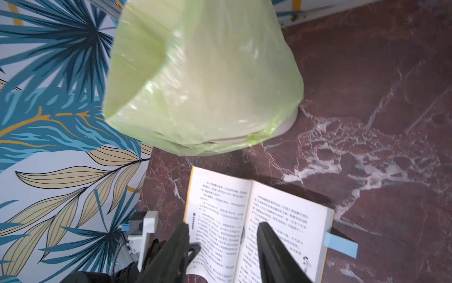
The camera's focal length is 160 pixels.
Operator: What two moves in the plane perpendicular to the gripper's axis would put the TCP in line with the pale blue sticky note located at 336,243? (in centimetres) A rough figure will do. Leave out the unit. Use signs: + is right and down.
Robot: [17, 15]
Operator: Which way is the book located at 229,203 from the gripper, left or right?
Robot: right
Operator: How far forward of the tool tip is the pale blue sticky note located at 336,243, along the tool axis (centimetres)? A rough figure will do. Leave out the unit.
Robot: 9
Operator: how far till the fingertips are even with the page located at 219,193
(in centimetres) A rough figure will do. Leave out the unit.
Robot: 17
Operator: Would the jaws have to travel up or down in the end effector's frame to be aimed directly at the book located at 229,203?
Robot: down
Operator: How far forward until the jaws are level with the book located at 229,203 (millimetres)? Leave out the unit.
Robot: 156
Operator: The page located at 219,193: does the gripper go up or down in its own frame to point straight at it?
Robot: down
